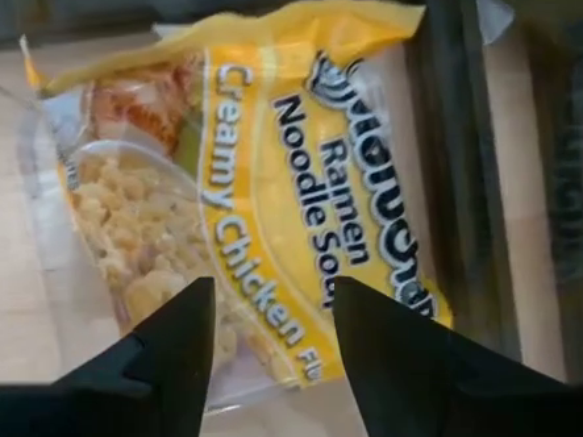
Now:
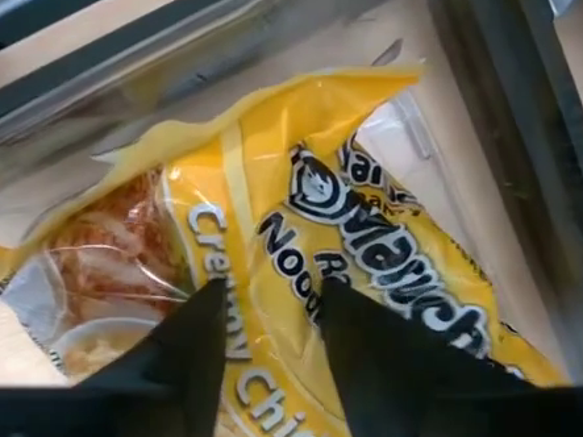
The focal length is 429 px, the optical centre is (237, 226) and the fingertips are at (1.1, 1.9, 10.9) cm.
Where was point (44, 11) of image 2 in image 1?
out of view
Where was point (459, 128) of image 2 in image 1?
[404, 113]
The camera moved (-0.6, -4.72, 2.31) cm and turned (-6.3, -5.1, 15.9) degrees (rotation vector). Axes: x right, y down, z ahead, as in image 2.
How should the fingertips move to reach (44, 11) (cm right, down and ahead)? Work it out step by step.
Match in image 1: out of view, so can't triangulate
Depth ~ 11.1 cm
Right of the camera = (x - centre x) * depth / focal length = (44 - 237) * 11.1 / 429 = -5.0 cm
Down from the camera = (y - centre y) * depth / focal length = (11 - 226) * 11.1 / 429 = -5.6 cm
From the fingertips = (right, down, depth) - fingertips = (-5.0, -5.6, 11.1) - (1.1, 1.9, 10.9) = (-6.1, -7.5, 0.2) cm
Would closing now pinch that exact spot? no
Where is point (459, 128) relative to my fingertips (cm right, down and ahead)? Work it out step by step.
Match in image 1: (404, 113)
Lens distortion: small
Without the rotation = (404, 113) rotated by (6.3, 5.1, -15.9) degrees = (410, 5)
Disparity in y = 5 - 128 = -123 px
Pixels from centre = 5 - 226 = -221 px
Depth = (focal length * move down - pixels from centre * move ahead) / disparity = (429 * (-4.72) - (-221) * 2.31) / (-123) = (-2024.88 - (-510.51)) / (-123) = -1514.37 / (-123) = 12.3 cm
Right of the camera = (x - centre x) * depth / focal length = (459 - 237) * 12.3 / 429 = 6.4 cm
Down from the camera = (y - centre y) * depth / focal length = (128 - 226) * 12.3 / 429 = -2.8 cm
From the fingertips = (right, down, depth) - fingertips = (6.4, -2.8, 12.3) - (1.1, 1.9, 10.9) = (5.3, -4.7, 1.4) cm
Would closing now pinch that exact spot? no
